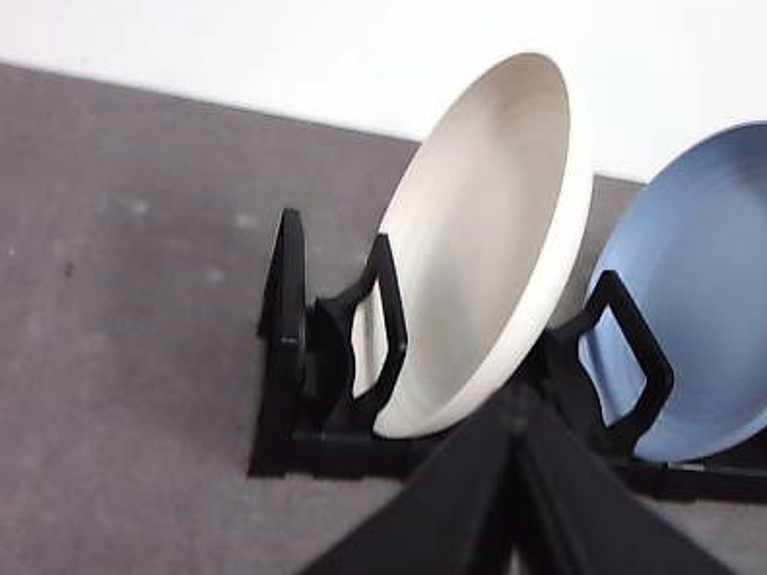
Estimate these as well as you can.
What lateral offset do the fingertips have to make up to be aligned with the plate rack at pixel (313, 426)? Use a full sentence.
Answer: The lateral move that lines the hand up with the plate rack at pixel (313, 426) is 92 mm to the left.
how much further does the gripper need to advance to be level with the plate rack at pixel (313, 426)
Use a full sentence.
Answer: Along the tool axis, the plate rack at pixel (313, 426) sits beyond the tool tip by 240 mm.
how far up or down should you move the gripper, in its own frame, to line up on the plate rack at pixel (313, 426)? Use a full sentence.
Answer: Looking through the wrist camera, the vertical separation between the gripper's forward line and the plate rack at pixel (313, 426) is 154 mm down.
